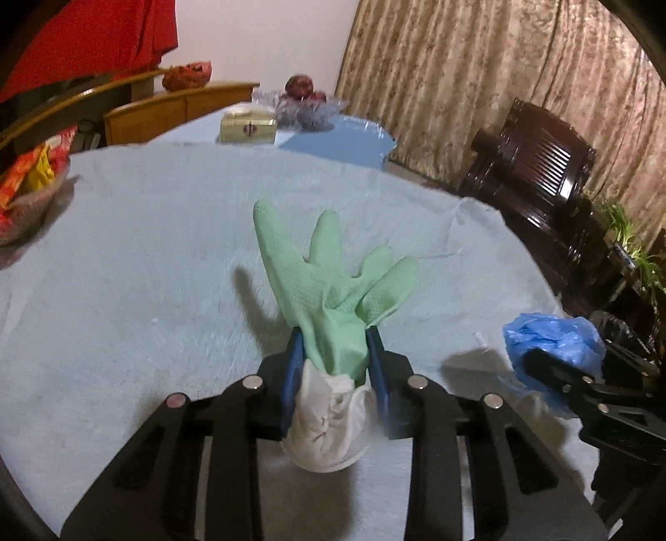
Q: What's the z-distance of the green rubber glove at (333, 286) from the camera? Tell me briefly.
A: Depth: 5.1in.
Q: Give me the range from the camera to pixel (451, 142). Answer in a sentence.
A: I'd estimate 67.6in.
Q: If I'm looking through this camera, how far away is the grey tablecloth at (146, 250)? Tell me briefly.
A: 8.4in.
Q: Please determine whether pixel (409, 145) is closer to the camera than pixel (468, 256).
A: no
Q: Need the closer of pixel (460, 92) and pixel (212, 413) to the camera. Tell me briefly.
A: Pixel (212, 413), it seems.
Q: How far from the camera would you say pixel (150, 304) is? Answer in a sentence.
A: The camera is 6.8in from pixel (150, 304).
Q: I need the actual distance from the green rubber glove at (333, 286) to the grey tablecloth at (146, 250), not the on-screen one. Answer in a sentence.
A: The distance is about 8.4in.
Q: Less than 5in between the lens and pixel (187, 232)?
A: no
